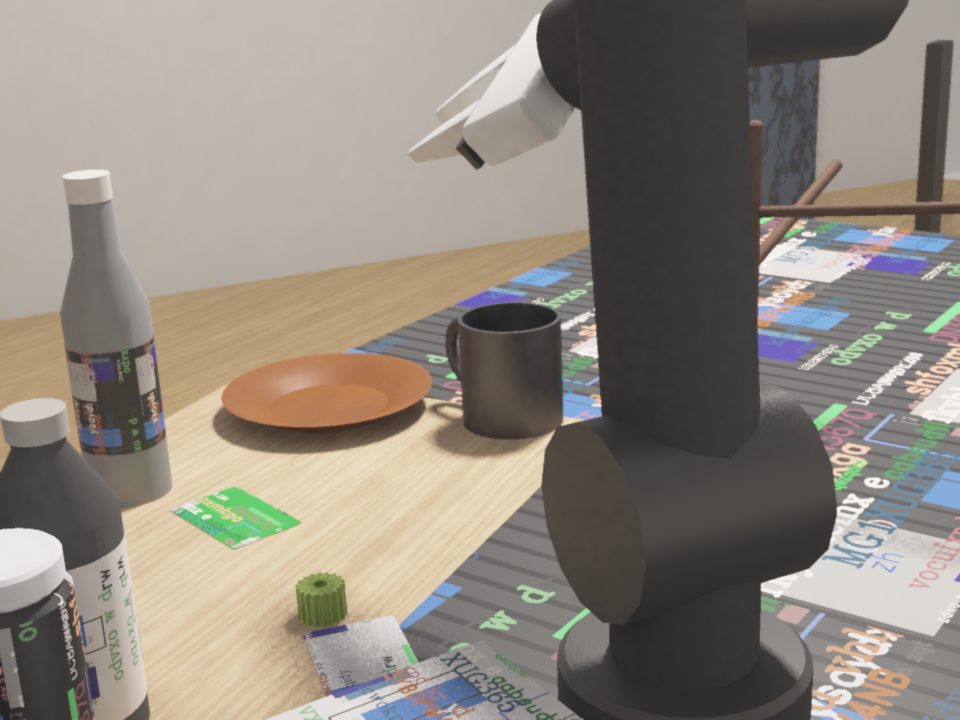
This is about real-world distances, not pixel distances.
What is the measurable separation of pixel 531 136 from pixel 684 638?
27.7 centimetres

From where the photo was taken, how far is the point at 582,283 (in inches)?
56.34

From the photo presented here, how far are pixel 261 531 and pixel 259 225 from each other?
324.2cm

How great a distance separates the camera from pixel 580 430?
0.622m

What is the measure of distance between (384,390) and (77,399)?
11.17 inches

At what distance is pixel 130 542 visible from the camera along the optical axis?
897 mm

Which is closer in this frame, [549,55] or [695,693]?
[695,693]

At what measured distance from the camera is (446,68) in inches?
163.91

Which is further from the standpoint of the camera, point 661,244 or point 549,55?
point 549,55

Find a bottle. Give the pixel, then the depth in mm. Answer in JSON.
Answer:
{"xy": [111, 351], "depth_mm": 911}

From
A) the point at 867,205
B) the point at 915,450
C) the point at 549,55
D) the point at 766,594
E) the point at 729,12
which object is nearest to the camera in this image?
the point at 729,12

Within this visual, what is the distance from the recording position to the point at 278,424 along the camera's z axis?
1033 millimetres

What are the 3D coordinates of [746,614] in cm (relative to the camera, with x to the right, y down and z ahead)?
(12.7, 12.1, 64.3)

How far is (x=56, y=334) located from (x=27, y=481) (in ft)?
10.459

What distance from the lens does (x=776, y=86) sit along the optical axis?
358.3cm

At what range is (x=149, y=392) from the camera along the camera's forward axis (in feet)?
3.074

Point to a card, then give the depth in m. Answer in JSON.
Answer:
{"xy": [358, 652], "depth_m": 0.753}

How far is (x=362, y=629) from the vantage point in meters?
0.776

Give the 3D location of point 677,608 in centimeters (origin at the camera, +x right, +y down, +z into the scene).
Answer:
(9.2, 11.6, 63.1)
